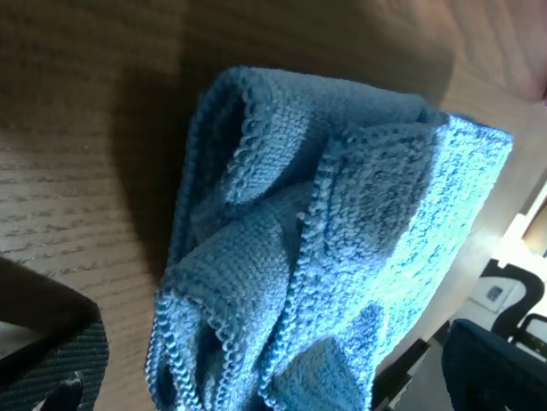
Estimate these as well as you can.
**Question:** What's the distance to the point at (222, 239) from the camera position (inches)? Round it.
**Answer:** About 3in from the camera.

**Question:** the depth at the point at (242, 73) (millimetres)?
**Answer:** Close to 73mm.

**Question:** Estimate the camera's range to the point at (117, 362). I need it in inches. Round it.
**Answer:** Somewhere near 4in.

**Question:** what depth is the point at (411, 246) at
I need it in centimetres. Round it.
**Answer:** Close to 12cm.

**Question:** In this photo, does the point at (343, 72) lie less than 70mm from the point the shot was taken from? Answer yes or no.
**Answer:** No

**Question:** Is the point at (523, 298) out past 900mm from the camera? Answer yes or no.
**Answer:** Yes

